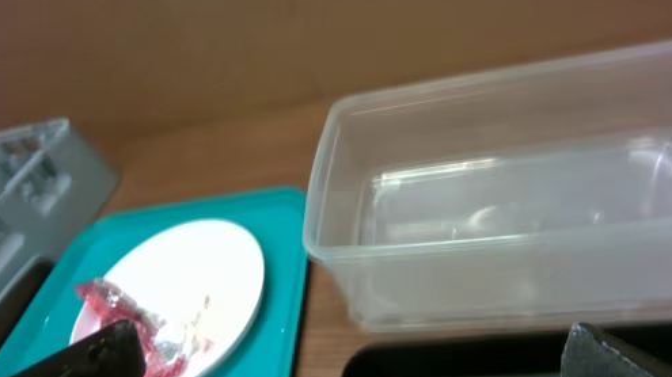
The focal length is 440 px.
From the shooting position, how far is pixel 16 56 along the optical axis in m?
0.650

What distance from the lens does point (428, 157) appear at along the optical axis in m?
0.454

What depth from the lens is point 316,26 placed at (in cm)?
57.2

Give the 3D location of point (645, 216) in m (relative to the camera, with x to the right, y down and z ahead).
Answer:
(0.254, 0.023, 0.350)

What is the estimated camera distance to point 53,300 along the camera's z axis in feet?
1.578

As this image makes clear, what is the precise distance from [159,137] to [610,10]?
65.6 centimetres

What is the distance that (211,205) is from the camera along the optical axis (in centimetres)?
51.2

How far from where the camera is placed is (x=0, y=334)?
450 mm

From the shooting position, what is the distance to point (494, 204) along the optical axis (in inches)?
15.99

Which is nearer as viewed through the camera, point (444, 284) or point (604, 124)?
point (444, 284)

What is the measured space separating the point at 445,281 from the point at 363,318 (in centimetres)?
8.9

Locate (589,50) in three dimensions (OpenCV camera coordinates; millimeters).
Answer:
(333, -180, 560)

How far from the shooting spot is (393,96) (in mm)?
403

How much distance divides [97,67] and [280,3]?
29.8cm

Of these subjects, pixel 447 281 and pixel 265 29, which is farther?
pixel 265 29

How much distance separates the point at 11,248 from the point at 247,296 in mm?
282

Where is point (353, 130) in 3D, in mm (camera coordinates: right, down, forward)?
(17, -55, 422)

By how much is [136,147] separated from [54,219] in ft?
0.660

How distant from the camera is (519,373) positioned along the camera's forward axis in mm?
293

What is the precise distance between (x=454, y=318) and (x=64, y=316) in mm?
393

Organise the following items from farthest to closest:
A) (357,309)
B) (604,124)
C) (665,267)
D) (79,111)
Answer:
(79,111)
(604,124)
(357,309)
(665,267)

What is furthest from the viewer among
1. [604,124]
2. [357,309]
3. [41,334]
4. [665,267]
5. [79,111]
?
[79,111]

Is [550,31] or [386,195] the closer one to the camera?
[386,195]
